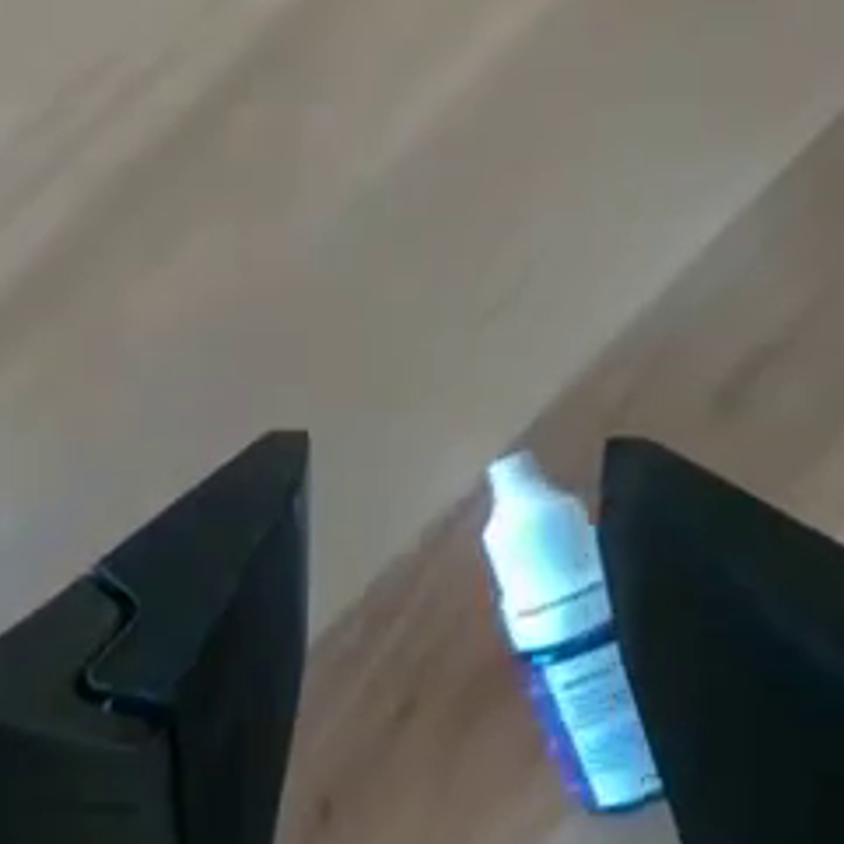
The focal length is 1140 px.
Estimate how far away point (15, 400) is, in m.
0.17
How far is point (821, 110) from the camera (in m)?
0.18
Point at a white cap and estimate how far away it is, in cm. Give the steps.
Pixel: (541, 537)
Endpoints: (515, 453), (566, 639)
Size in pixels = √((566 - 515)² + (639 - 453)²) = 193 px
Real size ≈ 2.7 cm
Distance from the camera = focal length · real size / size in pixels = 1140 · 2.7 / 193 = 15.9 cm
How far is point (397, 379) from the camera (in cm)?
17.5
